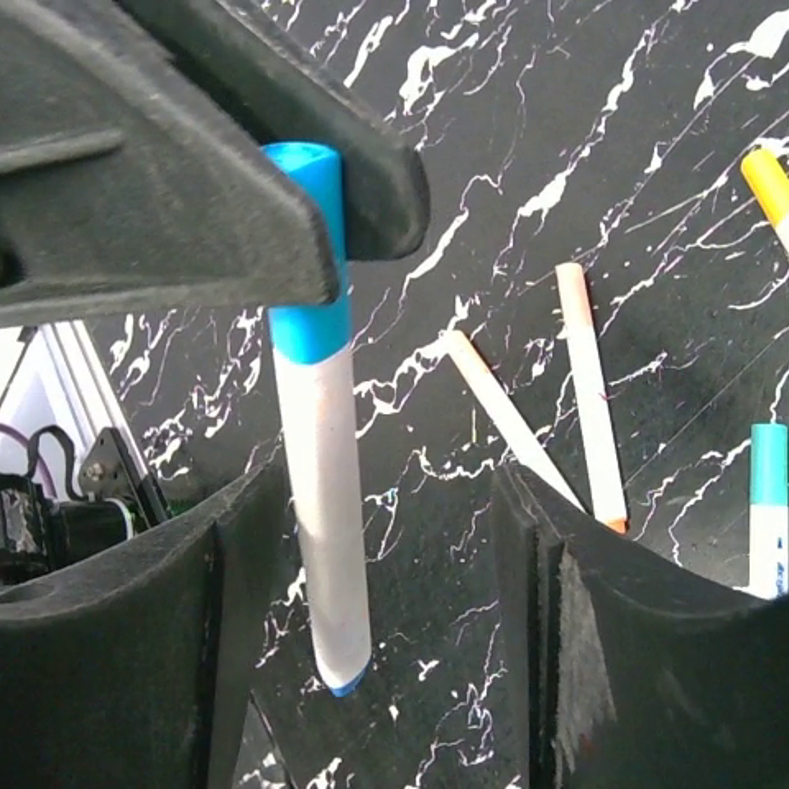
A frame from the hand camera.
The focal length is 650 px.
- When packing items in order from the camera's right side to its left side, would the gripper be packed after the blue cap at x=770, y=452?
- Yes.
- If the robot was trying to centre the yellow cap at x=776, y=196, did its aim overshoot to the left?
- Yes.
